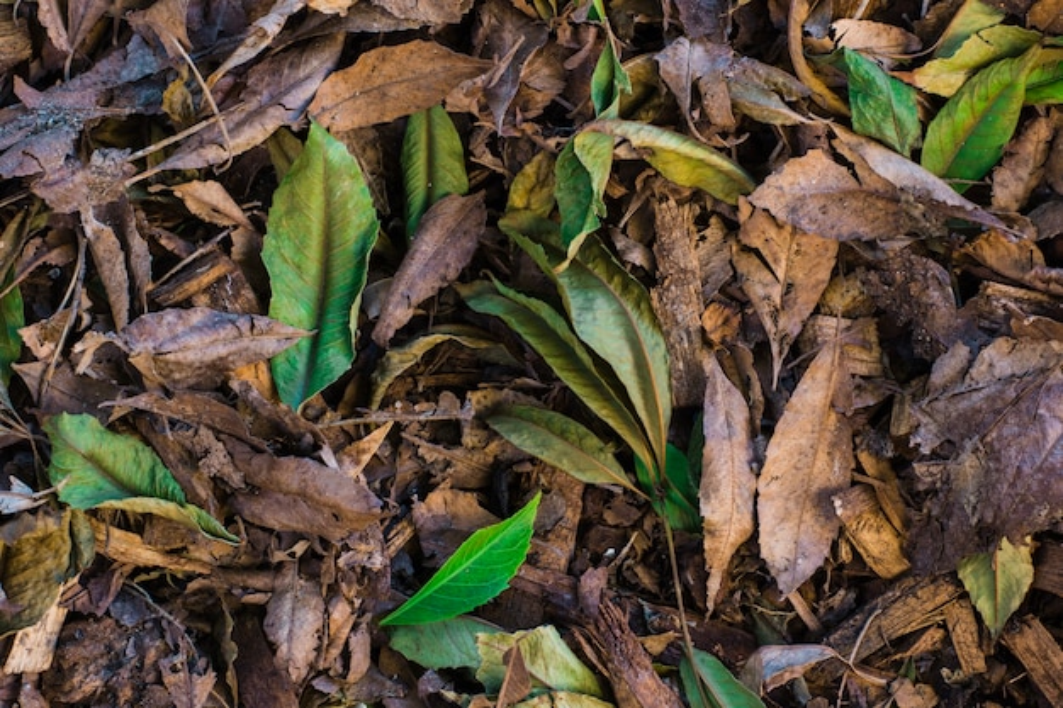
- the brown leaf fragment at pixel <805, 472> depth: 52.5 centimeters
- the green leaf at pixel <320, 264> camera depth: 51.9 centimeters
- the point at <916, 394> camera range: 52.9 centimeters
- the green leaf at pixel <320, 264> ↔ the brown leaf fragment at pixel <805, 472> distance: 17.4 centimeters
